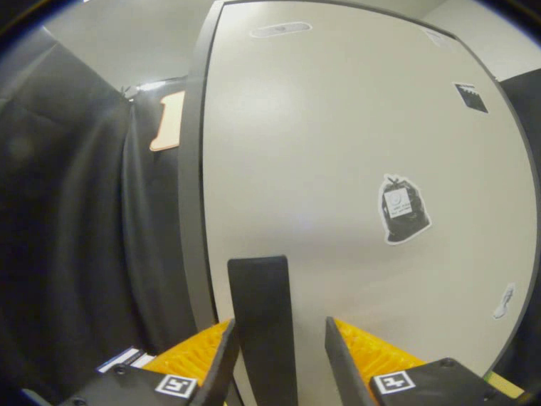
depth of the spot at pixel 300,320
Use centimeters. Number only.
12.9
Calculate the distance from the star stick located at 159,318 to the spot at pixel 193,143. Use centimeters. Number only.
Not in view.
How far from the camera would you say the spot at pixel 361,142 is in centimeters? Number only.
14.5
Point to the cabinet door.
364,226
